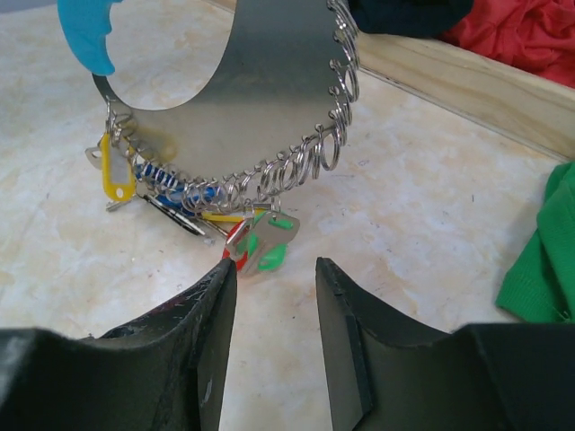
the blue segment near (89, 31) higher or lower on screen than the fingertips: higher
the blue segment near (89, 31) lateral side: left
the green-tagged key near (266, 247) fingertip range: 2.6 in
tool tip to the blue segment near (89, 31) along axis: 3.7 in
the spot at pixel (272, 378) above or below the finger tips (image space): below
